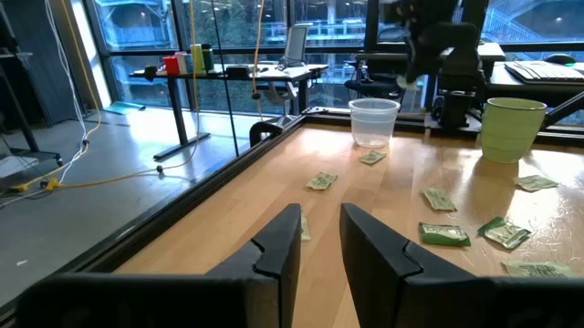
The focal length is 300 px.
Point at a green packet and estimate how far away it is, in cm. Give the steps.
Location: (439, 233)
Opposite edges: (421, 232), (468, 237)
Size in pixels = √((468 − 421)² + (237 − 232)²) = 47 px
True size ≈ 5.4 cm
Distance = focal length × true size ÷ size in pixels = 300 × 5.4 ÷ 47 = 34.5 cm
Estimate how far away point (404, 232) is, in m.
0.369
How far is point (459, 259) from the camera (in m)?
0.324
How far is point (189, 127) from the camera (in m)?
3.690
